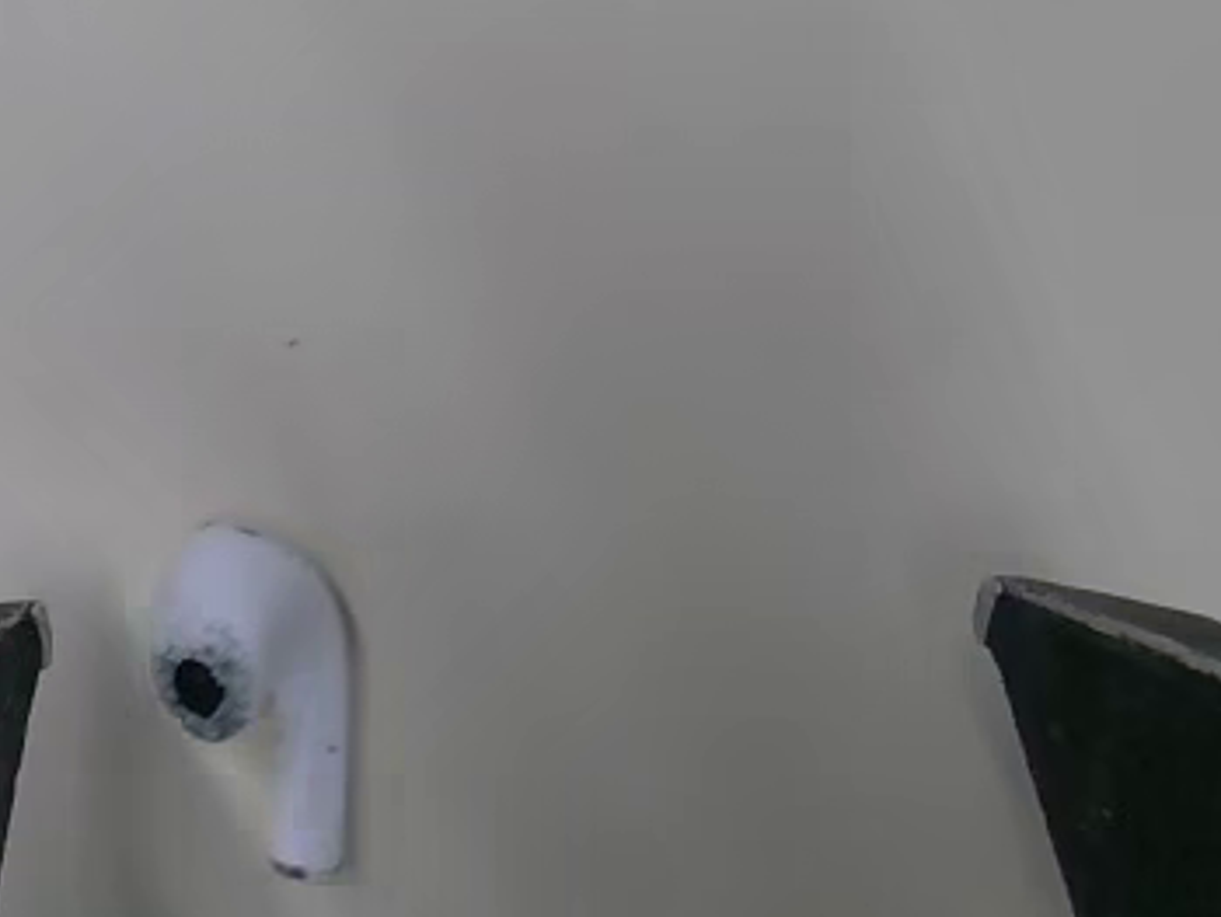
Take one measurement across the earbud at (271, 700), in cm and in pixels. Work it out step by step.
Real span: about 1.6 cm
Opposite edges: (162, 700), (350, 700)
Apparent span = 350 - 162 = 188 px
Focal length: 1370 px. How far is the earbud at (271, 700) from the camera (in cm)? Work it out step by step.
Distance = focal length * real span / apparent span = 1370 * 1.6 / 188 = 11.7 cm
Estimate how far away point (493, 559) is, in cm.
11.7
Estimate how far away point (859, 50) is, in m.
0.116
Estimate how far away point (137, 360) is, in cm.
12.0
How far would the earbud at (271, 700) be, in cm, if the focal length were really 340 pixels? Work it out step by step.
Distance = focal length * real span / apparent span = 340 * 1.6 / 188 = 2.9 cm
